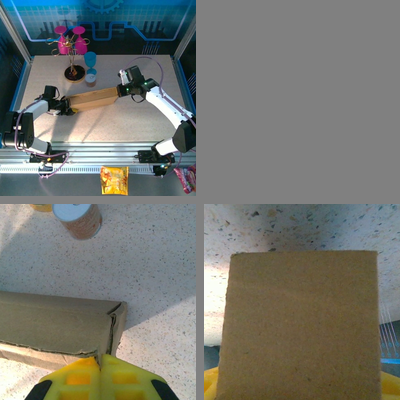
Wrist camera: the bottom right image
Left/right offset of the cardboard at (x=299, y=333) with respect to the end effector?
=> Right by 0.3 centimetres.
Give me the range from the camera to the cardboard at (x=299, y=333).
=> About 5.4 centimetres.
